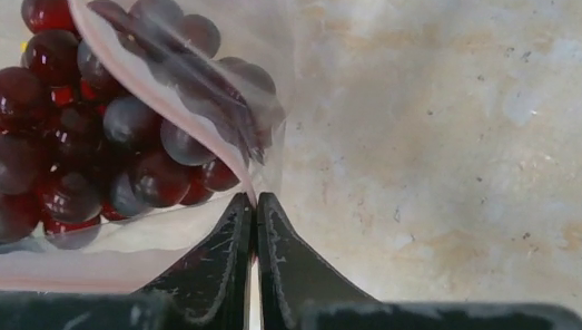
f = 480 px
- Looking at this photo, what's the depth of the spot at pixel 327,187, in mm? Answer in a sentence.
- The spot at pixel 327,187 sits 248 mm from the camera.
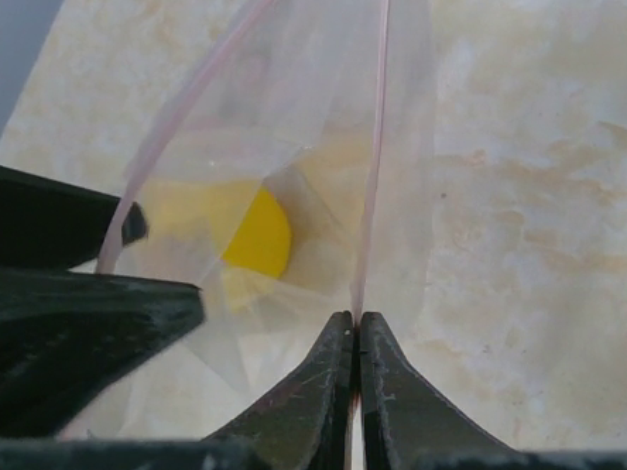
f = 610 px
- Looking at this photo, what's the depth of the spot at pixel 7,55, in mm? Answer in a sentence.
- The spot at pixel 7,55 sits 576 mm from the camera.
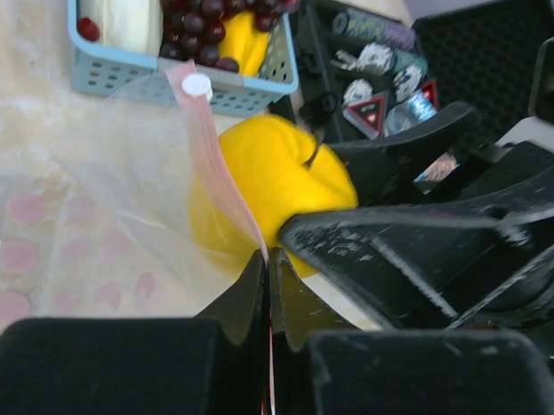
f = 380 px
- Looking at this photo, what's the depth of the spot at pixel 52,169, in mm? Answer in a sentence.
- The spot at pixel 52,169 sits 325 mm from the camera.
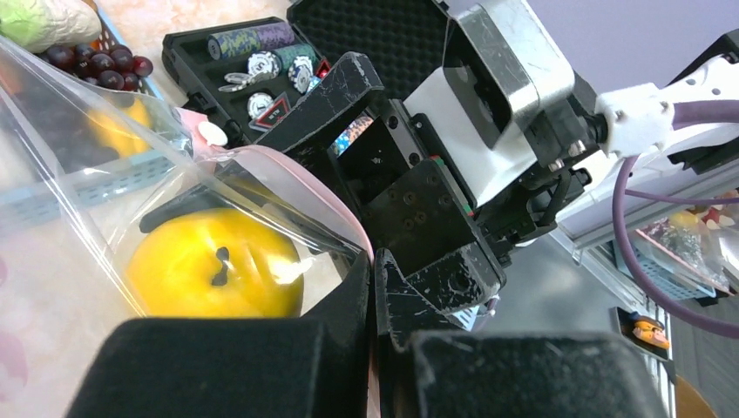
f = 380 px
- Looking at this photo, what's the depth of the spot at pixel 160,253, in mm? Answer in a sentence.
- The spot at pixel 160,253 sits 148 mm from the camera.
